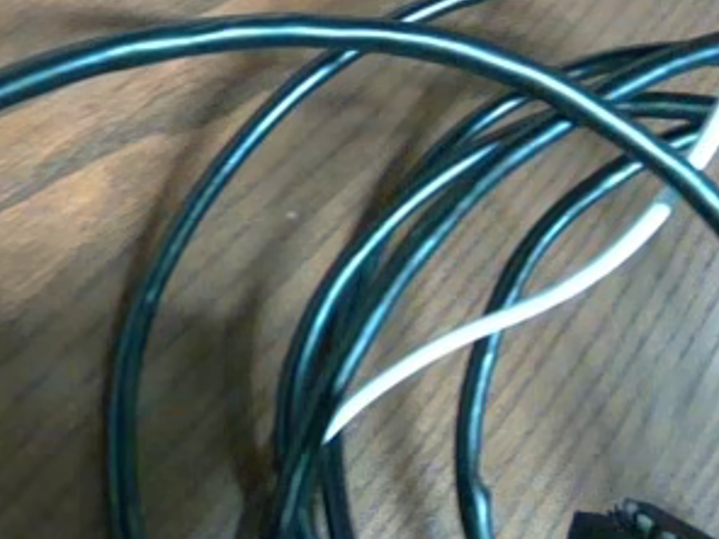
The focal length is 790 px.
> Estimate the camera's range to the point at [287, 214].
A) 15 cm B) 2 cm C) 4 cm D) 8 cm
A
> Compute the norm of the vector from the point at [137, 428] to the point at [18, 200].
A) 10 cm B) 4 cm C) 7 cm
B
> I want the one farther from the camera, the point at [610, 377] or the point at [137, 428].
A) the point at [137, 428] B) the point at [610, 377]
B
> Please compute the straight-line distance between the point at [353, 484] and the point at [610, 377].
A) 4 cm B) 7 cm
B
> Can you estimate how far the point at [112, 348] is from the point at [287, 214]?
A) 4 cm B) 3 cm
A
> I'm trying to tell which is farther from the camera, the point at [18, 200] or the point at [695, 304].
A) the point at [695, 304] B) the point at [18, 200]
A
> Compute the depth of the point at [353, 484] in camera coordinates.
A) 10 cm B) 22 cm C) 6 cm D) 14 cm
D
